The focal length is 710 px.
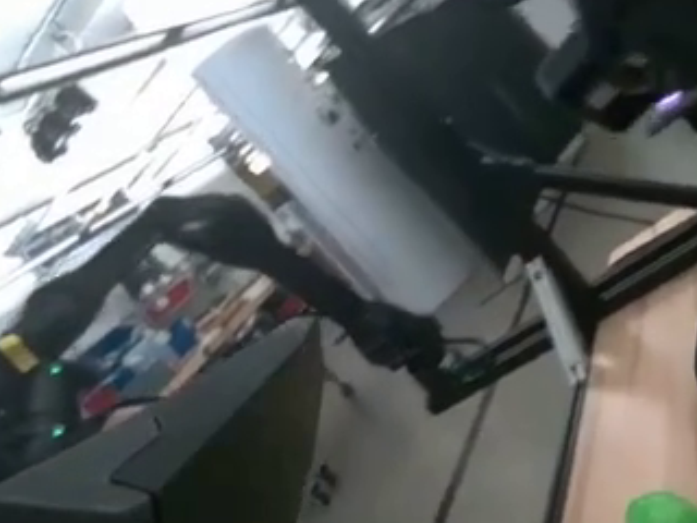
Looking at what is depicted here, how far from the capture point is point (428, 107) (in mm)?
775

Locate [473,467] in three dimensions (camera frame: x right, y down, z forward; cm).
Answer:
(49.9, 80.7, 279.2)

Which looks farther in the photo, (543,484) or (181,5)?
(181,5)

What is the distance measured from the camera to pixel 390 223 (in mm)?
4425

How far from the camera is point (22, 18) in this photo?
3.978 m

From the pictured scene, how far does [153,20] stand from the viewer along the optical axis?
14.591 ft

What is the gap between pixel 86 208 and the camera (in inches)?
195.84

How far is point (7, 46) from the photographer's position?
4060mm

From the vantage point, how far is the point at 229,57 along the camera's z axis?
4321 mm

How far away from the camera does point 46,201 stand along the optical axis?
4929 mm

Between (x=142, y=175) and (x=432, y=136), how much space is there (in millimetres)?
4521

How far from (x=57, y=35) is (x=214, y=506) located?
15.002ft

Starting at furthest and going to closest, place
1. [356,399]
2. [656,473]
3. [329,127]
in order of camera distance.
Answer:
[356,399] > [329,127] > [656,473]

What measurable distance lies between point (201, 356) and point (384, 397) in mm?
1179

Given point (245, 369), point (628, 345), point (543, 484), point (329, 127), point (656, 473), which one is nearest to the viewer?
point (245, 369)

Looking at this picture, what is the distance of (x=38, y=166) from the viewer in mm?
4811

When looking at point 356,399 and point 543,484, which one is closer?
point 543,484

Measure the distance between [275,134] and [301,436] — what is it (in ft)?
14.340

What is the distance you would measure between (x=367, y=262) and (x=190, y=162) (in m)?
1.508

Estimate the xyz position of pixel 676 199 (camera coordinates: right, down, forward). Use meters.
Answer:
(0.349, -0.065, 0.712)

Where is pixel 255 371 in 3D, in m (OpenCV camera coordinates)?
(-0.011, 0.013, 0.088)

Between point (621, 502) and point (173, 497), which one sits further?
point (621, 502)

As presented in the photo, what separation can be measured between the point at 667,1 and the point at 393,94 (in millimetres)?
558
